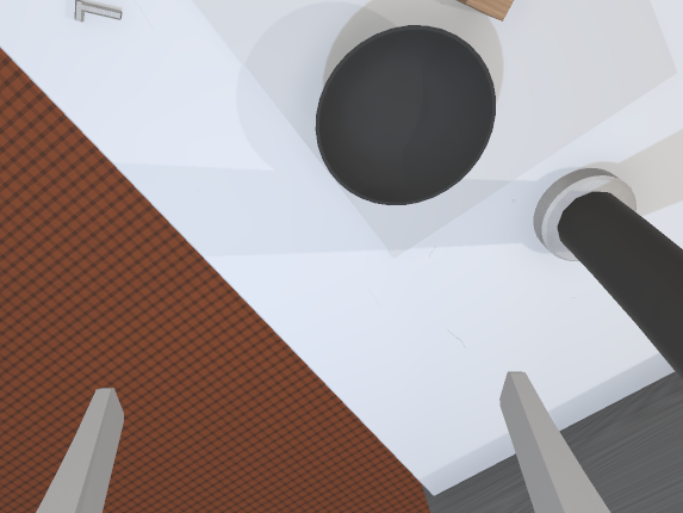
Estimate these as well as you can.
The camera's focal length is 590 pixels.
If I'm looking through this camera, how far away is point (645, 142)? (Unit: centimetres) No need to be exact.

56 centimetres

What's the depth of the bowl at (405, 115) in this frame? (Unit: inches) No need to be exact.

20 inches

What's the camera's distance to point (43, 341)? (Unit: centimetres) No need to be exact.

164 centimetres

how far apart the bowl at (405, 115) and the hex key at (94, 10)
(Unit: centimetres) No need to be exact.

26 centimetres

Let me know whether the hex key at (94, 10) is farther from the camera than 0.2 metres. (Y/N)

Y

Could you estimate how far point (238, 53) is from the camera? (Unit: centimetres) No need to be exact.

47 centimetres

